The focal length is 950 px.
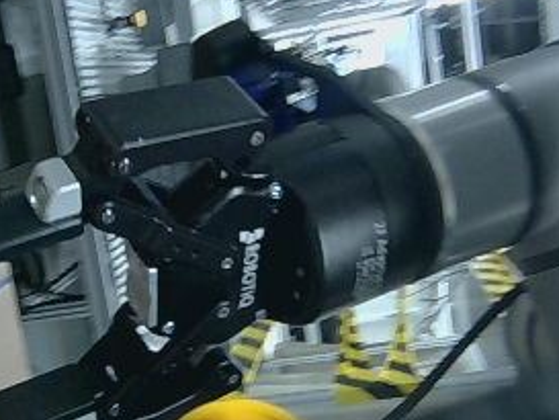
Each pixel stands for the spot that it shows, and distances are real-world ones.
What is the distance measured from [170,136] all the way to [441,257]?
0.434 feet

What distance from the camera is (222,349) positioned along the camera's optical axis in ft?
1.206

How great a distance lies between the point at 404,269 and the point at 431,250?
14 millimetres

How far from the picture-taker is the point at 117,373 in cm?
35.7

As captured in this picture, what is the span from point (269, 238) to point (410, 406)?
0.092 meters

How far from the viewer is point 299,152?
35.9 centimetres

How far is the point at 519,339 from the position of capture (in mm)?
444

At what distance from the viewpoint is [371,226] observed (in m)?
0.357

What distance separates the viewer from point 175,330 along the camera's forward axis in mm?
347

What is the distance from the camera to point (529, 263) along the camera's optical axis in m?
0.432

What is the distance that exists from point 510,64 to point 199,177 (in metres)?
0.181

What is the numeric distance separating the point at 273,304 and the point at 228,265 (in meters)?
0.029

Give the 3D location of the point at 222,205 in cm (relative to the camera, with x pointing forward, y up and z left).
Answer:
(33.3, 0.1, 2.0)

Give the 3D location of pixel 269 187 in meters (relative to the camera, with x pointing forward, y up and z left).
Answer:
(0.341, 0.008, 0.004)

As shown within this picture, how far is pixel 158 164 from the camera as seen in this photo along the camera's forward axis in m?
0.310

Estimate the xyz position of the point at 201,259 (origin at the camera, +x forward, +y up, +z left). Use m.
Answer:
(0.335, -0.017, 0.028)

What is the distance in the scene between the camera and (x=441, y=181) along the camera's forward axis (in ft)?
1.228
